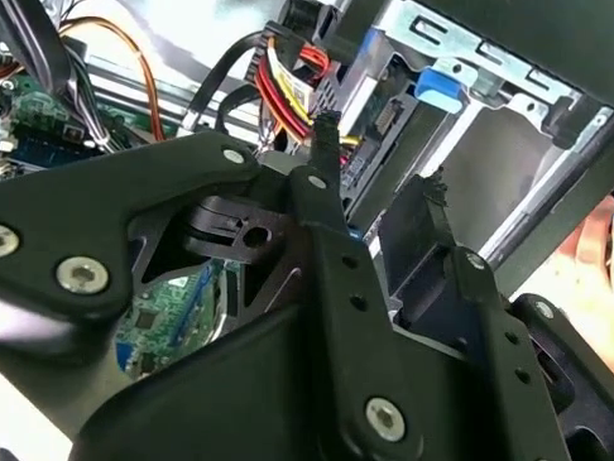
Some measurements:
* **viewer distance to the surface at (134, 182) (millimetres):** 87
* **nearest to cam (the surface at (39, 361)|the surface at (484, 6)):** surface at (39, 361)
* **larger camera distance the surface at (593, 32) or the surface at (511, 440):** surface at (593, 32)
* **depth reading for the surface at (33, 148) (millimetres):** 304
* **sensor-to-surface at (161, 318) distance (millimetres):** 437
